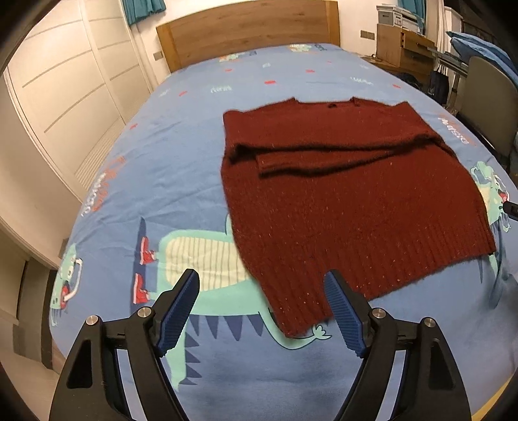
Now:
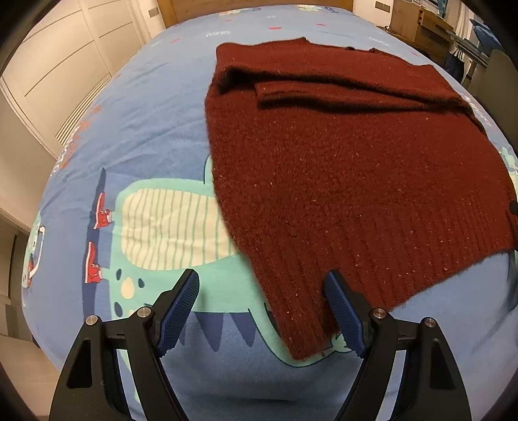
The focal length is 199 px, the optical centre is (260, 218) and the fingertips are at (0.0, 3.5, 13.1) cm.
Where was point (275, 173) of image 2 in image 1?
[272, 227]
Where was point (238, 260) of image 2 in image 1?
[251, 282]
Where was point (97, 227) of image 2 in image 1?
[143, 263]
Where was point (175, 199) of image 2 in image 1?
[207, 244]
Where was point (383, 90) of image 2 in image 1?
[353, 148]
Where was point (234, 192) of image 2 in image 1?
[247, 240]
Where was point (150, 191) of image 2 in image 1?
[187, 239]
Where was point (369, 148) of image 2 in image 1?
[337, 202]
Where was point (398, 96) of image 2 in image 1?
[366, 150]
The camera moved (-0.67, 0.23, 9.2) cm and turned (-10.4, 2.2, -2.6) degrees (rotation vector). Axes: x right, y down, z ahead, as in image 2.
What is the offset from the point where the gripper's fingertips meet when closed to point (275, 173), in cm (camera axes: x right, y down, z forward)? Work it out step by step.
Same point in image 1: (272, 227)
Lens distortion: too large to triangulate
Estimated depth ≈ 15.0 cm
Right of the camera = (x - centre x) · depth / focal length = (275 - 260) · 15.0 / 199 = 1.1 cm
Down from the camera = (y - centre y) · depth / focal length = (173 - 218) · 15.0 / 199 = -3.4 cm
Offset = (right, down, depth) - fingertips = (1.1, -3.4, 15.0) - (0.0, 3.5, 13.1) = (1.1, -6.9, 1.9) cm
Is that point where the fingertips would close? no
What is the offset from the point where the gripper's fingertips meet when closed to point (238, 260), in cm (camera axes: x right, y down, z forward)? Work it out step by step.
Same point in image 1: (251, 282)
Lens distortion: too large to triangulate
Estimated depth ≈ 14.2 cm
Right of the camera = (x - centre x) · depth / focal length = (238 - 260) · 14.2 / 199 = -1.6 cm
Down from the camera = (y - centre y) · depth / focal length = (260 - 218) · 14.2 / 199 = 3.0 cm
Offset = (right, down, depth) - fingertips = (-1.6, 3.0, 14.2) - (0.0, 3.5, 13.1) = (-1.6, -0.5, 1.1) cm
Is that point where the fingertips would close? maybe
